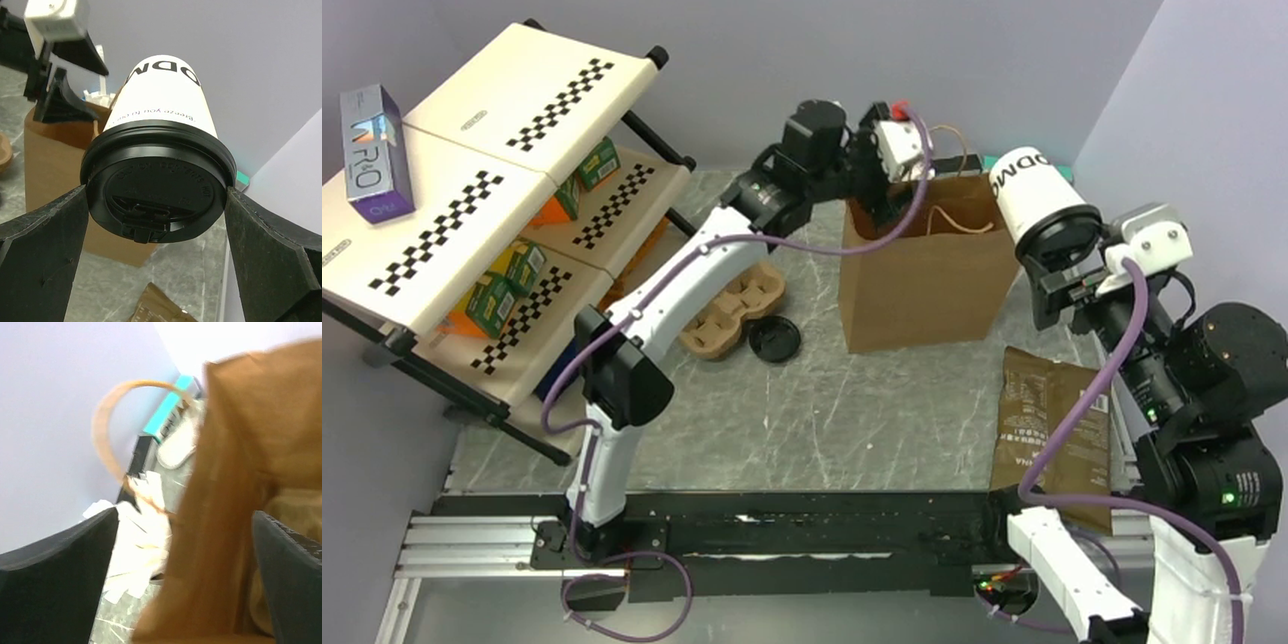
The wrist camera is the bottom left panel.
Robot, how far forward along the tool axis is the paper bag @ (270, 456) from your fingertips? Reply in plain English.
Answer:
The paper bag @ (270, 456) lies ahead of the gripper tips, along the gripper axis, by 20.4 centimeters.
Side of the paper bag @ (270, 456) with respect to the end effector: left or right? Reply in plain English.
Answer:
With respect to the fingers, the paper bag @ (270, 456) is located on the right.
